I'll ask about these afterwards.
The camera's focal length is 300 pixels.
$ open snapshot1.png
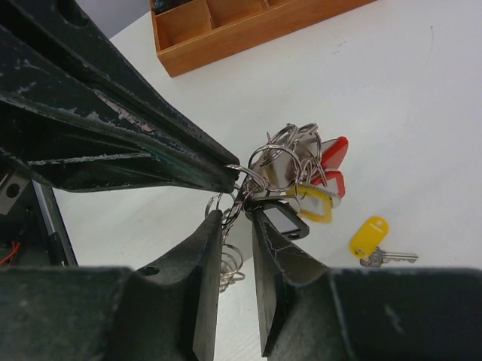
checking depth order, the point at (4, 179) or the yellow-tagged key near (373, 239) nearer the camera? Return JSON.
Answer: {"value": "point at (4, 179)"}
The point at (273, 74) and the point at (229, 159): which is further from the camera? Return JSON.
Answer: {"value": "point at (273, 74)"}
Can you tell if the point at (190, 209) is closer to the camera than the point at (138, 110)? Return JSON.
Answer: {"value": false}
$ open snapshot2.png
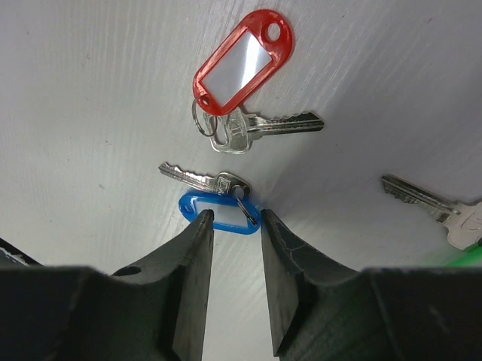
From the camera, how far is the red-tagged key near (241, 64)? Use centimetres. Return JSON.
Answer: {"value_cm": 11.6}
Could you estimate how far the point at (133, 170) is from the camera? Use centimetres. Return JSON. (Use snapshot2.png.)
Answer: {"value_cm": 17.2}
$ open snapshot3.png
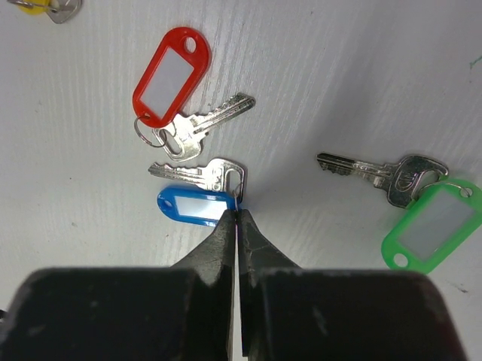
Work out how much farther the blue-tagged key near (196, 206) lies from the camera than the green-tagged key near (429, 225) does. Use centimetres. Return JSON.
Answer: {"value_cm": 3.7}
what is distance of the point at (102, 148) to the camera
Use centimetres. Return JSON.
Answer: {"value_cm": 15.9}
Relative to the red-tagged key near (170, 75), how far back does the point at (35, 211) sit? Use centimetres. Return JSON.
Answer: {"value_cm": 7.1}
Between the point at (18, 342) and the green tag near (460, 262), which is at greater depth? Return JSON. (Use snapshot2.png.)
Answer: {"value": "green tag near (460, 262)"}
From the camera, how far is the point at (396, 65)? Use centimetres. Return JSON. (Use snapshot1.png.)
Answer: {"value_cm": 37.0}
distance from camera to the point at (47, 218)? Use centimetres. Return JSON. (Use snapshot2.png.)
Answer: {"value_cm": 23.8}
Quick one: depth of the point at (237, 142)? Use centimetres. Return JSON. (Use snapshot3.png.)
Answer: {"value_cm": 13.7}
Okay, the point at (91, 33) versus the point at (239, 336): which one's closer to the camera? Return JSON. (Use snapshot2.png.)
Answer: {"value": "point at (91, 33)"}
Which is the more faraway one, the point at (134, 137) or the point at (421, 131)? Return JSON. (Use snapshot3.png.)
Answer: {"value": "point at (134, 137)"}
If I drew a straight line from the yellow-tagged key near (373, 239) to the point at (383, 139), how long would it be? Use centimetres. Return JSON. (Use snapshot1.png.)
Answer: {"value_cm": 11.9}
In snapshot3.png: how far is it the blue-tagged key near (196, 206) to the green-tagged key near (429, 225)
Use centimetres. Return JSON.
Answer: {"value_cm": 10.9}
